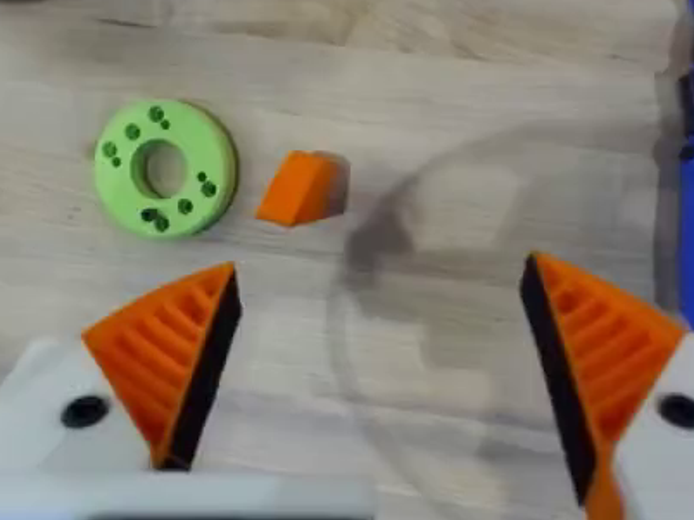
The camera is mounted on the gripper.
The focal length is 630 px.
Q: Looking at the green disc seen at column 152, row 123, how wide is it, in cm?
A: 9.1 centimeters
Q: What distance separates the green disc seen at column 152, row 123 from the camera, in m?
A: 0.398 meters
